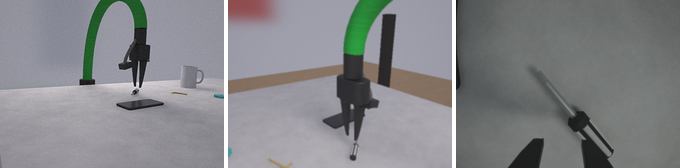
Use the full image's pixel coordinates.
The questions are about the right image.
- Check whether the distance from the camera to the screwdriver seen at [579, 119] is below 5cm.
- no
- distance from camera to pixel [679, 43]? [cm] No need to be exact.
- around 11cm
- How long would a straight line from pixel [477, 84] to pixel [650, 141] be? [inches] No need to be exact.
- around 8in
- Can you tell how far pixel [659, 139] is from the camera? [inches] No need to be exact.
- around 5in
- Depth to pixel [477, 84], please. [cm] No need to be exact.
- around 11cm
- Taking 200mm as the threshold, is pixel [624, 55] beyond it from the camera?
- no
